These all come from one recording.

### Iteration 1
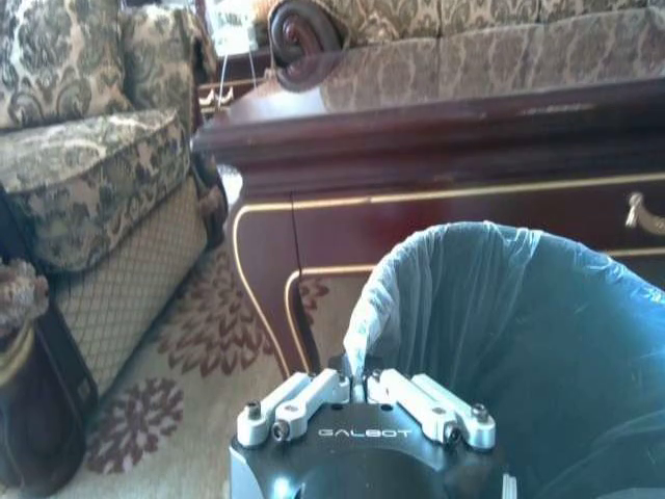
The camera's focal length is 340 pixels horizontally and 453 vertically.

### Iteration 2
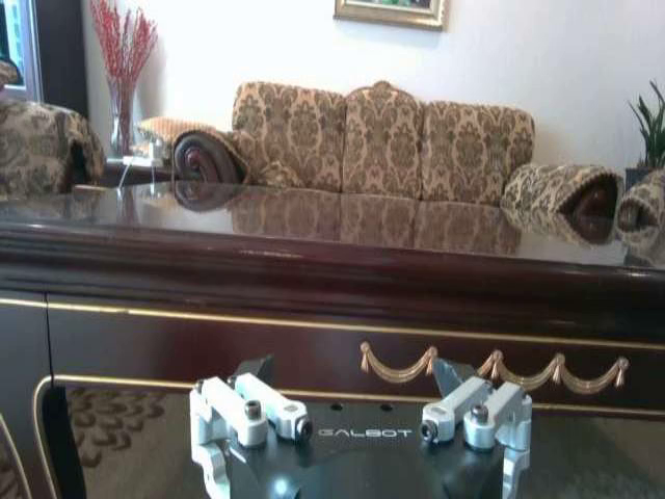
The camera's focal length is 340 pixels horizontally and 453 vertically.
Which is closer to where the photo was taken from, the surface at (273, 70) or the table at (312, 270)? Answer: the table at (312, 270)
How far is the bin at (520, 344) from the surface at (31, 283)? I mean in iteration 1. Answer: about 29.6 inches
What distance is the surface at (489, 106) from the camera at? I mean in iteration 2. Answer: about 90.7 inches
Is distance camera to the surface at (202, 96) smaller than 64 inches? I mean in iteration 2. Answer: no
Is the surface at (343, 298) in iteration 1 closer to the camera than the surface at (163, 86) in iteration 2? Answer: yes
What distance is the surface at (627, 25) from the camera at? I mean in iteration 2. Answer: about 97.1 inches
